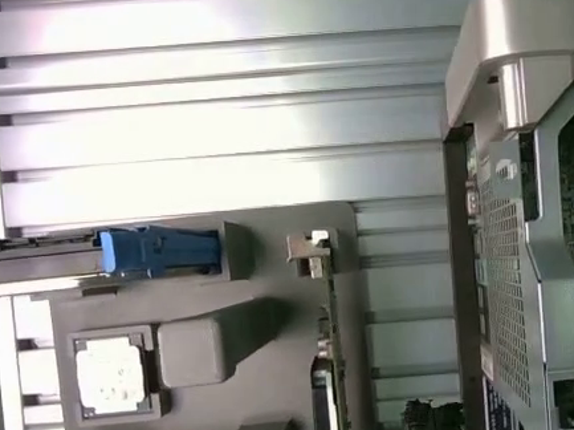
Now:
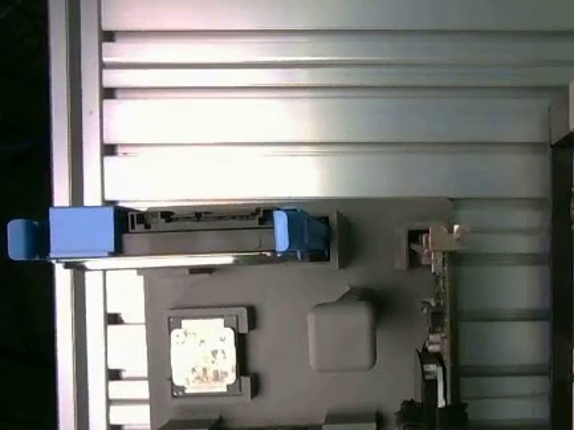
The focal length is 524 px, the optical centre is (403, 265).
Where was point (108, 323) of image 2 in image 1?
[19, 349]
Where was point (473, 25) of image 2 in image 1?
[361, 27]
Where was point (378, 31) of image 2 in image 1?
[266, 39]
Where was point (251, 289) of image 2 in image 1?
[154, 306]
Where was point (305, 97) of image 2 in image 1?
[201, 110]
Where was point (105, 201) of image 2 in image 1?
[7, 227]
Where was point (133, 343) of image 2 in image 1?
[45, 367]
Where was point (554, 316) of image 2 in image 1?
[459, 313]
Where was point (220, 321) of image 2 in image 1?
[125, 340]
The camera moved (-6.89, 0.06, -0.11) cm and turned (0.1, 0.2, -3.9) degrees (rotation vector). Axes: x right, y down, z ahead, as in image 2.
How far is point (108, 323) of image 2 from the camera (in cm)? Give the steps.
In image 1: (19, 349)
Lens distortion: small
Without the rotation = (19, 349) rotated by (-0.1, -0.2, 3.9) degrees = (11, 324)
Shift in x = 11 - 108 = -97 px
Pixels from centre = 11 - 403 = -392 px
Depth = (focal length · move right - pixels from centre · move ahead) / shift = (524 · (-6.89) - (-392) · (-0.11)) / (-97) = (-3610.36 - 43.12) / (-97) = -3653.48 / (-97) = 37.7 cm
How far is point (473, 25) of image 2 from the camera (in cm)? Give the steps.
In image 1: (361, 27)
Lens distortion: small
Without the rotation = (361, 27) rotated by (-0.1, -0.2, 3.9) degrees = (375, 26)
Shift in x = 375 - 473 = -98 px
Pixels from centre = 375 - 403 = -28 px
Depth = (focal length · move right - pixels from centre · move ahead) / shift = (524 · (-6.89) - (-28) · (-0.11)) / (-98) = (-3610.36 - 3.08) / (-98) = -3613.44 / (-98) = 36.9 cm
